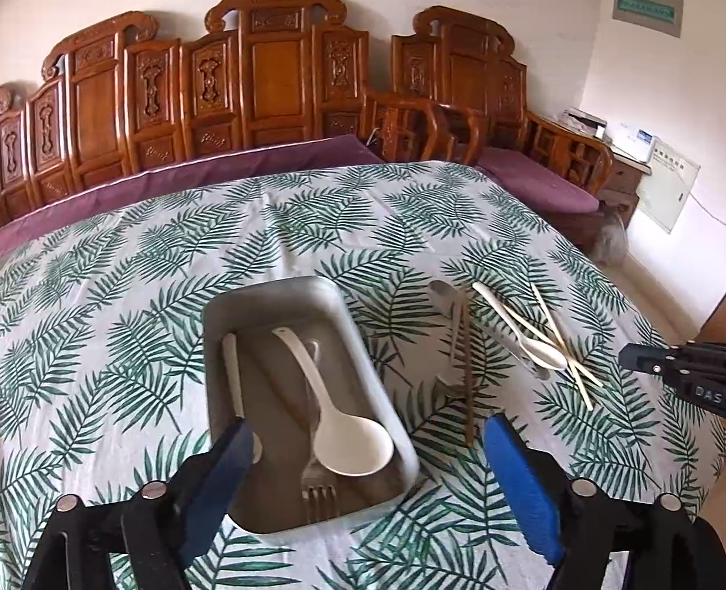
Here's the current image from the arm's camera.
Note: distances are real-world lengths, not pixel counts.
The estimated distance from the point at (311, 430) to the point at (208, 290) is 21 cm.
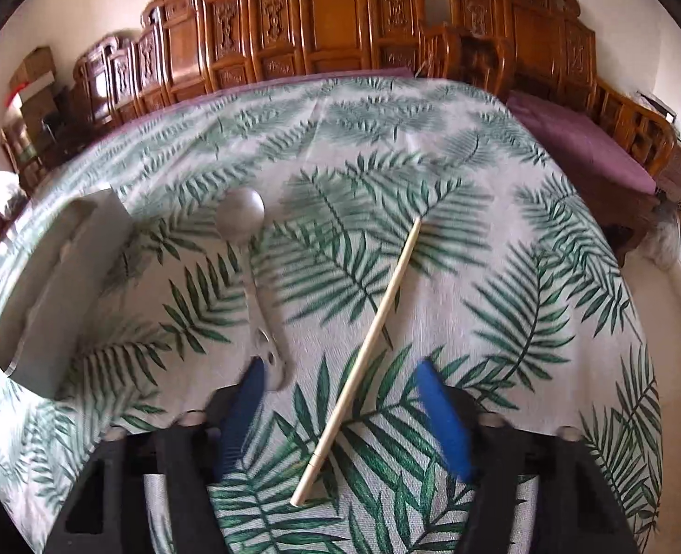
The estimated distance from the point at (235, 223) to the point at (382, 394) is 17 cm.
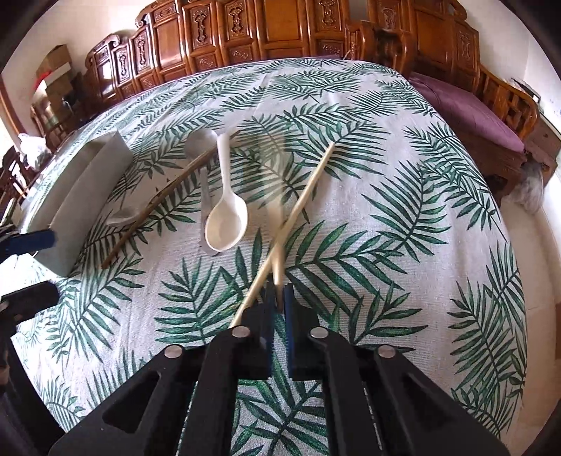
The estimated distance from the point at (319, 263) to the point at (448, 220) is 12 cm.
